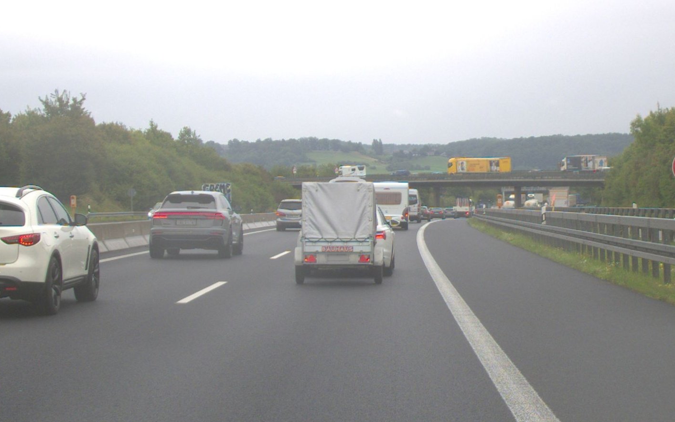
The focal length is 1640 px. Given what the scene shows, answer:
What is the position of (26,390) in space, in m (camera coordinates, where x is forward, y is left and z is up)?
(12.75, 2.41, -1.38)

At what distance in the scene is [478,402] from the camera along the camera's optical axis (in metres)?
12.3

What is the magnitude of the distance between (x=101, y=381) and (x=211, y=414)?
2244 millimetres

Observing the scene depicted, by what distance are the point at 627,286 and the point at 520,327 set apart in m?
9.35

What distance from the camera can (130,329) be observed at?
1882 centimetres

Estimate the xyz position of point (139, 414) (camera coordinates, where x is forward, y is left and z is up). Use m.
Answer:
(11.30, 1.36, -1.39)

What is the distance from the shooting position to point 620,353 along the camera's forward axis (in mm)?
16097

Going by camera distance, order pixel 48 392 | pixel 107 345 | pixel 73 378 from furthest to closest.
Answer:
pixel 107 345 → pixel 73 378 → pixel 48 392

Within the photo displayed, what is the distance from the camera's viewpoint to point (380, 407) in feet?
38.7

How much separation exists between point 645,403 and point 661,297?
13.8 meters

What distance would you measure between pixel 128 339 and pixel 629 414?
294 inches

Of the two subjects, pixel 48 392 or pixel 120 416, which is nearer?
pixel 120 416

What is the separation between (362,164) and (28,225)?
29.9ft

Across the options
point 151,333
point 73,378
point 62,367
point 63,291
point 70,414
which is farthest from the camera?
point 63,291

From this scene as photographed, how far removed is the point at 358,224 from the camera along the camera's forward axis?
27.8 meters

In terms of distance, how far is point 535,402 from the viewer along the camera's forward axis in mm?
12189

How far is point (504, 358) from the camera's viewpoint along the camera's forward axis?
50.8 ft

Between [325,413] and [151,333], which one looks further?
[151,333]

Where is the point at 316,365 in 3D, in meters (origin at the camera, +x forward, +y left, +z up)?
(14.78, 0.19, -1.38)

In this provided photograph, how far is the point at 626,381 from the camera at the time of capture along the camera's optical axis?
13.4m

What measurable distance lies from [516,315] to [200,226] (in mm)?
19979

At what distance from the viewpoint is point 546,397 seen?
12493 millimetres

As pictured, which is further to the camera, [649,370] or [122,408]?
[649,370]
